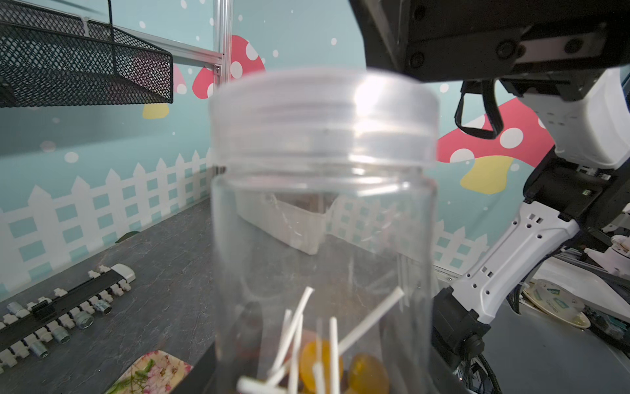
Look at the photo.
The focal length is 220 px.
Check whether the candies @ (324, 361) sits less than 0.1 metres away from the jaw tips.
Yes.
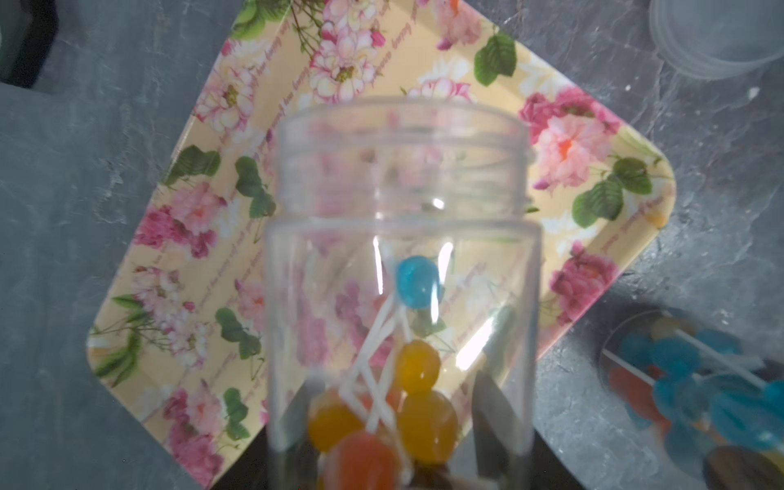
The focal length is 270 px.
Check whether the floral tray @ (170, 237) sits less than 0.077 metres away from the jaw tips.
No.
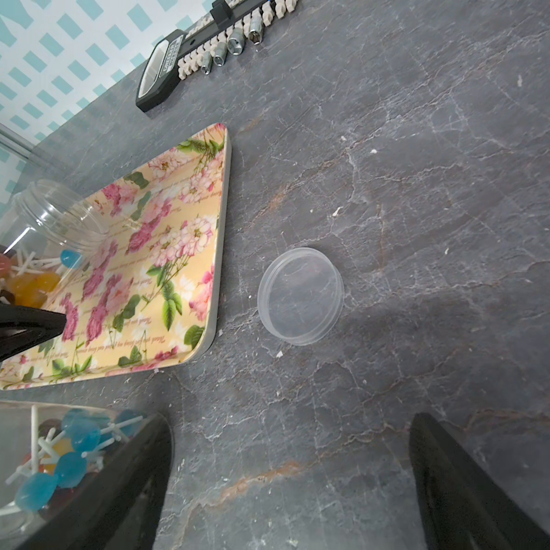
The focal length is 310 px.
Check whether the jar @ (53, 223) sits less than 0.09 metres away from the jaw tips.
No.
